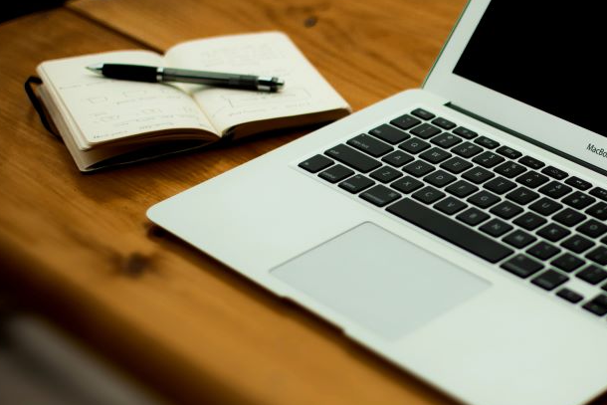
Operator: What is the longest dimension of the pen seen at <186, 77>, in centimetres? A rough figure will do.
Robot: 13
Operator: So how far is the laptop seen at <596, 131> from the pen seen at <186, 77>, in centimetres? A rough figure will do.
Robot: 28
